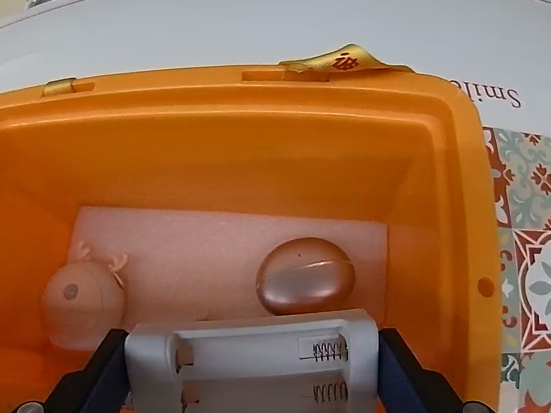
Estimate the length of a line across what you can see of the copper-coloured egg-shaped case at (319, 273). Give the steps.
True size ≈ 6.4 cm
Endpoints: (255, 279), (355, 271)
Size in the image = √((355 − 255)² + (279 − 271)²) = 100 px
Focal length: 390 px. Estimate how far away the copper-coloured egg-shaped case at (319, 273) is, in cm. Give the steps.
Distance = focal length × true size / size in the image = 390 × 6.4 / 100 = 25.0 cm
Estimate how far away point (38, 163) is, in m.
0.24
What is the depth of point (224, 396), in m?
0.11
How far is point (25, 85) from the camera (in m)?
0.42
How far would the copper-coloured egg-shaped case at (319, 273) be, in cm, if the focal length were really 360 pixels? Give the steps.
Distance = focal length × true size / size in the image = 360 × 6.4 / 100 = 23.0 cm
